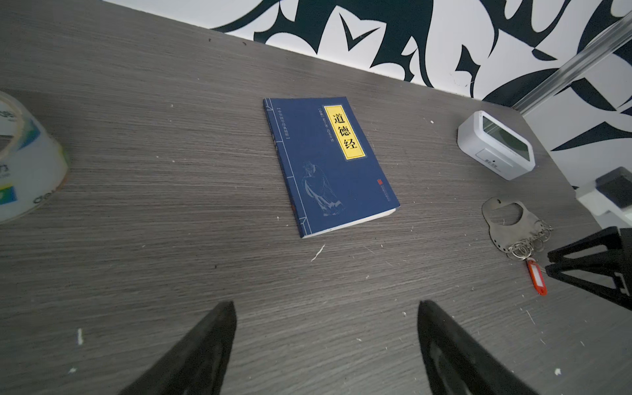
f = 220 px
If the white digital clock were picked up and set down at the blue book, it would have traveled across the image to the left.
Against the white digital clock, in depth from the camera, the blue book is closer.
